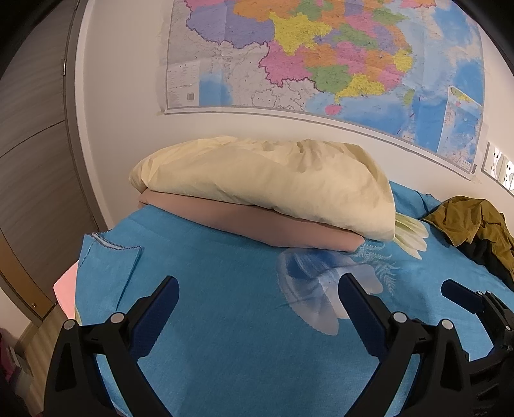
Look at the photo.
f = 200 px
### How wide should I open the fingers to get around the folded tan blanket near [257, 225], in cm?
4.6

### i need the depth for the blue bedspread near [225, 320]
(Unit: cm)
18.9

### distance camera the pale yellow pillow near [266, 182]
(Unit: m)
0.276

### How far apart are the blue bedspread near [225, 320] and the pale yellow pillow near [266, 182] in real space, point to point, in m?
0.188

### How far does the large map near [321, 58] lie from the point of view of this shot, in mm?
294

